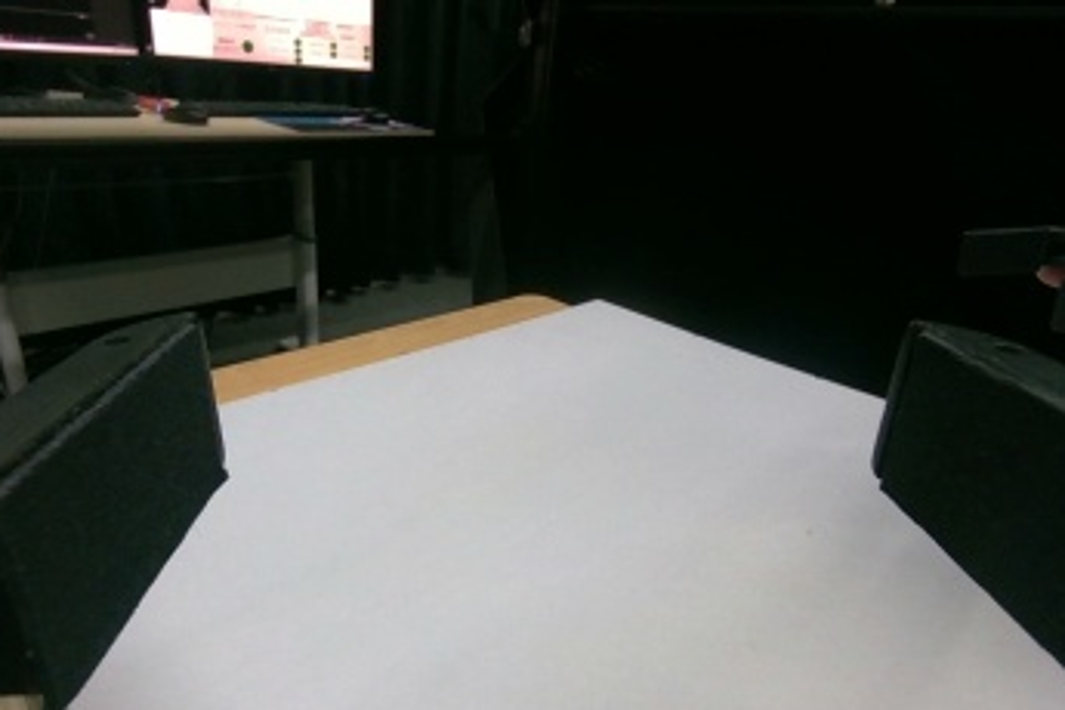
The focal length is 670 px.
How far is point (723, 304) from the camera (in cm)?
130.5
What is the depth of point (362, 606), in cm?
31.9
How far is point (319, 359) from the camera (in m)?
0.601
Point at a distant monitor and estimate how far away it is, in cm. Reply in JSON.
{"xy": [263, 29], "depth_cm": 163.8}
